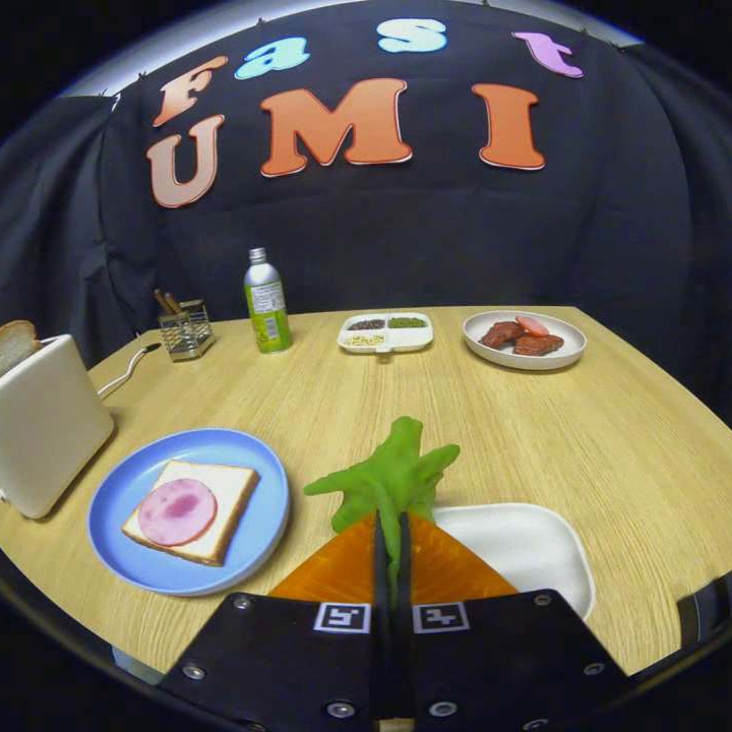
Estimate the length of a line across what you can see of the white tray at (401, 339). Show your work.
Real size ≈ 16.8 cm
Edge pixels: (339, 332), (433, 332)
Size in the image = 433 − 339 = 94 px
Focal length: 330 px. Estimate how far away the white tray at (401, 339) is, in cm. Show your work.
Distance from the camera = focal length × real size ÷ size in the image = 330 × 16.8 ÷ 94 = 59.0 cm
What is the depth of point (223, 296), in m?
0.853
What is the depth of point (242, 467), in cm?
26.5
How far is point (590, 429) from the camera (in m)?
0.316
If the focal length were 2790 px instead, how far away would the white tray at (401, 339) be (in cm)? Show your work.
Distance from the camera = focal length × real size ÷ size in the image = 2790 × 16.8 ÷ 94 = 498.6 cm
